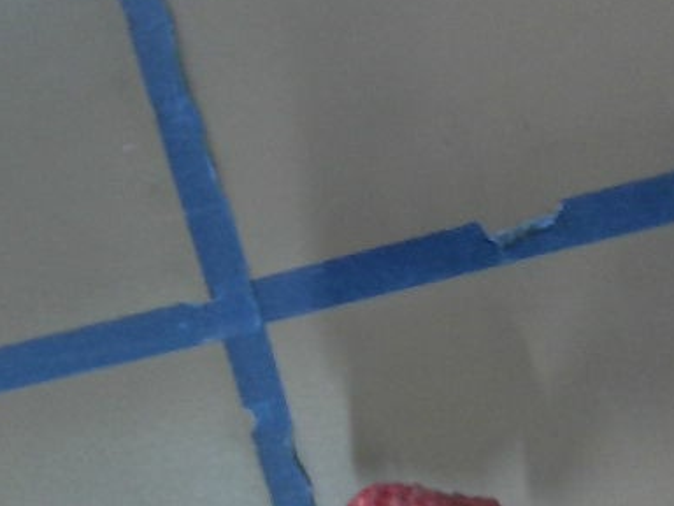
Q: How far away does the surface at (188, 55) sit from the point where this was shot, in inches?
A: Roughly 6.6 inches
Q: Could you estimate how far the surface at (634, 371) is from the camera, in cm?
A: Roughly 16.4 centimetres
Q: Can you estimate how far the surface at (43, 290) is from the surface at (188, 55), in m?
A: Roughly 0.060 metres
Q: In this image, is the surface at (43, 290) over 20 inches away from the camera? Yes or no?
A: No
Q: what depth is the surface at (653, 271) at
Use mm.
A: Roughly 160 millimetres
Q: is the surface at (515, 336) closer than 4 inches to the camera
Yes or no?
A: No
